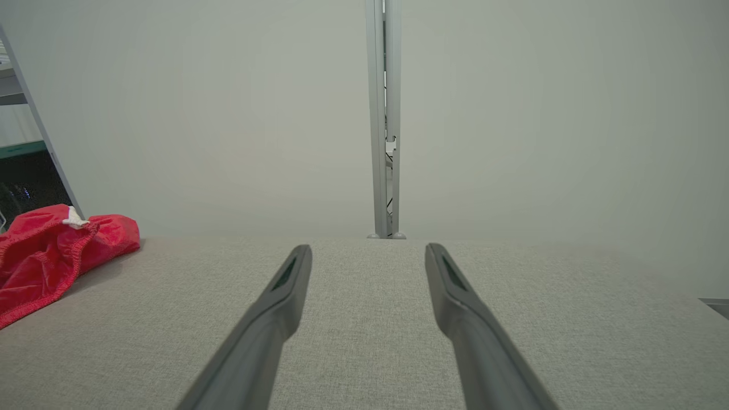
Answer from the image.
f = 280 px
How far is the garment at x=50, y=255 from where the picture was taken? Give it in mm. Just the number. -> 353
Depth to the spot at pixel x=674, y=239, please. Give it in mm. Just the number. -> 652
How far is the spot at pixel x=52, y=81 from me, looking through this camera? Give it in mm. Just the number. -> 713
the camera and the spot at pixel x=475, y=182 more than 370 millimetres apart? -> yep
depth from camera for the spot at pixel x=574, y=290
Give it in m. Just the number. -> 0.323
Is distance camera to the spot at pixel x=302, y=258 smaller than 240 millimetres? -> yep
